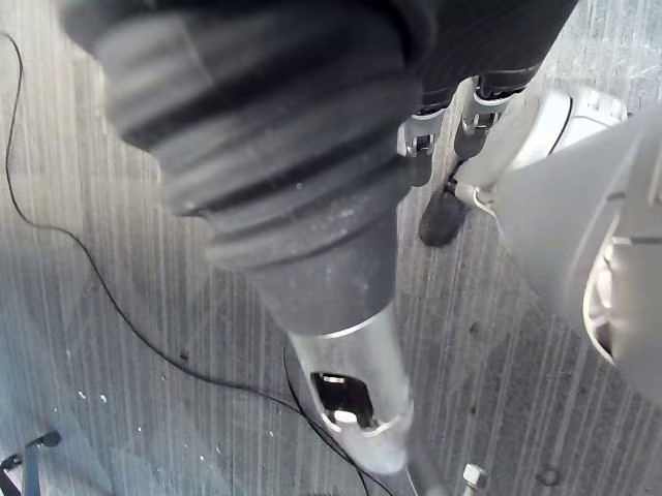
Between the surface at column 395, row 244 and the surface at column 108, row 444, what's closest to the camera?

surface at column 395, row 244

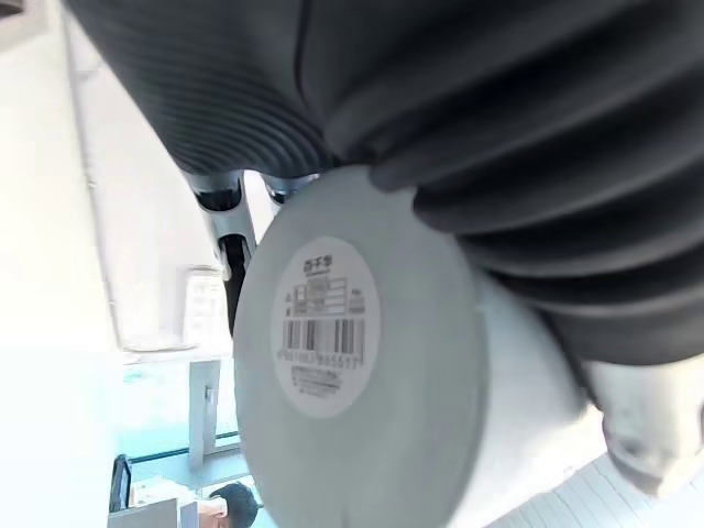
Between the surface at column 382, row 190 and the surface at column 134, row 265, what's closest to the camera?

surface at column 382, row 190

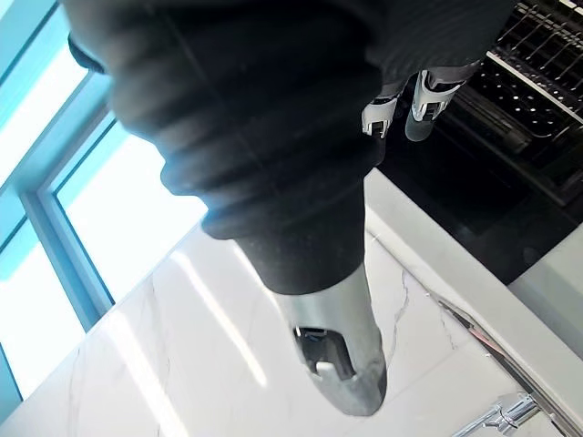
Between the surface at column 389, row 99 and the surface at column 142, row 334, what's closest to the camera?

surface at column 389, row 99

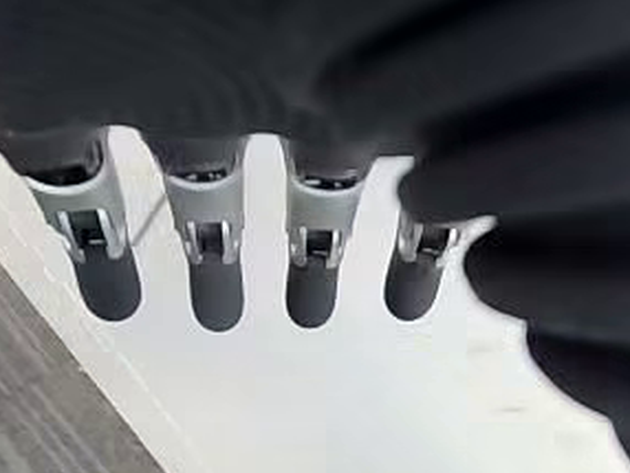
Between the surface at column 216, row 359 and the surface at column 481, row 51, what's closest to the camera?

surface at column 481, row 51

